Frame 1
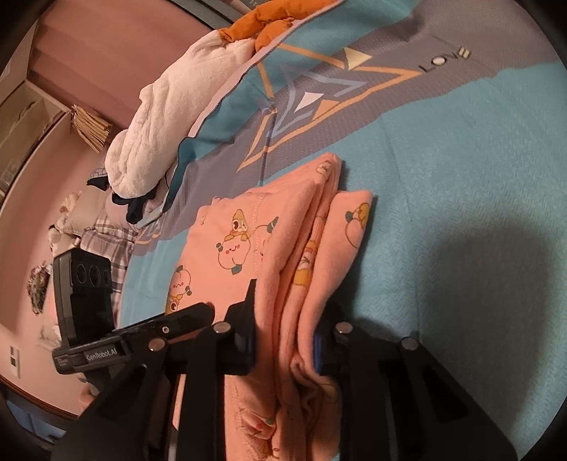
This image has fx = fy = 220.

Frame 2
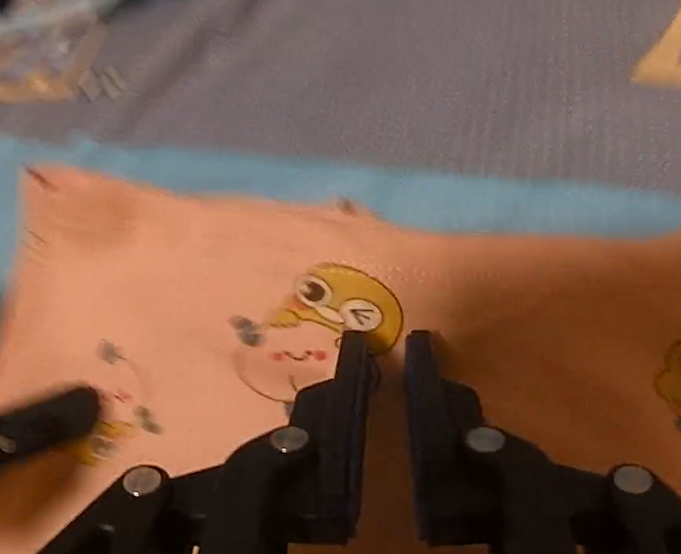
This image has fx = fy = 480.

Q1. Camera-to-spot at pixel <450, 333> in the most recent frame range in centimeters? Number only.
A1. 12.7

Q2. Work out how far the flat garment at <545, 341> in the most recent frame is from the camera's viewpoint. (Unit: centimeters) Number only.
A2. 11.6

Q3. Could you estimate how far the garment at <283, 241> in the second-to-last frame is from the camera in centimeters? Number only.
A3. 9.8

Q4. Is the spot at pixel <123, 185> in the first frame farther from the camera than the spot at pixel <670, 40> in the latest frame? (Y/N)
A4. Y.

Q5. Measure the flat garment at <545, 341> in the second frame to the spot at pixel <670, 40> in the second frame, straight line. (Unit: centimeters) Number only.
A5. 13.0

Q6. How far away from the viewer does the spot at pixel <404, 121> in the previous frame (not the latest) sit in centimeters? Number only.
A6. 11.8

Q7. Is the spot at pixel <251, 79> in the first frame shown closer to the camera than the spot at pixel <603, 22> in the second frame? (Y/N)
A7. N.

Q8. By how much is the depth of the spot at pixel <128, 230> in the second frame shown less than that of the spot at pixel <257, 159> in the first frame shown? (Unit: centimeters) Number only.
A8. 6.8

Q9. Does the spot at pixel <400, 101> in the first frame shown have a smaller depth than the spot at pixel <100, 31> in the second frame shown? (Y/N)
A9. Y.

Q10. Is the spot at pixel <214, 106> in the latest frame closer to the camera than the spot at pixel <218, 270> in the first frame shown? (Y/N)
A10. N.

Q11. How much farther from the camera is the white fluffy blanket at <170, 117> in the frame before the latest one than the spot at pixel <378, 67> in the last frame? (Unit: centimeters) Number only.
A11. 18.2

